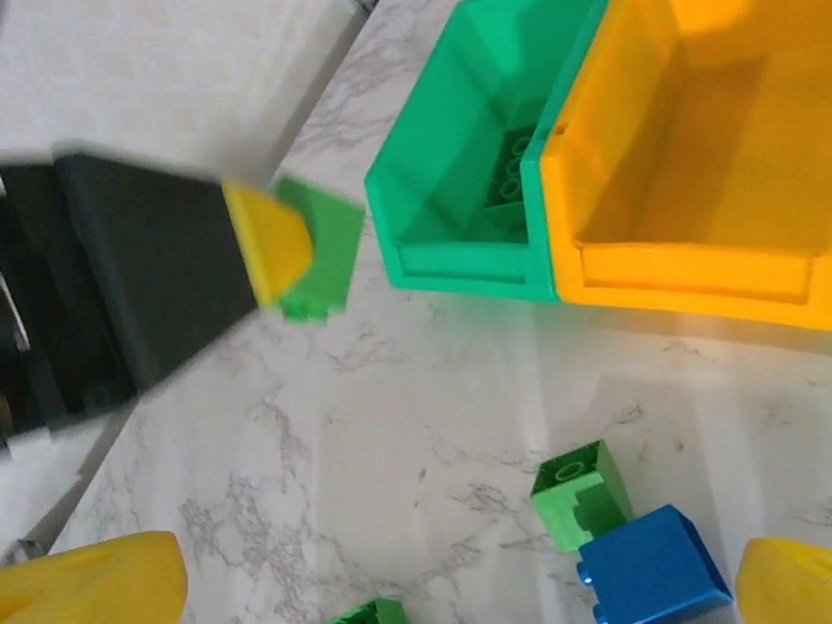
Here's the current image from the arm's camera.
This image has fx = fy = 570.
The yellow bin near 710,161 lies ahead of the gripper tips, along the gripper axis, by 232 mm.
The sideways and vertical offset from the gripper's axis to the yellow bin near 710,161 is 126 mm to the right and 39 mm up.
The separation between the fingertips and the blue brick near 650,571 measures 126 mm.
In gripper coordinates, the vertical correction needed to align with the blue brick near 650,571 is 79 mm down.
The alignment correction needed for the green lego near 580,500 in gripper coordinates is 47 mm to the right and 76 mm down.
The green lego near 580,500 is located 141 mm from the end effector's fingertips.
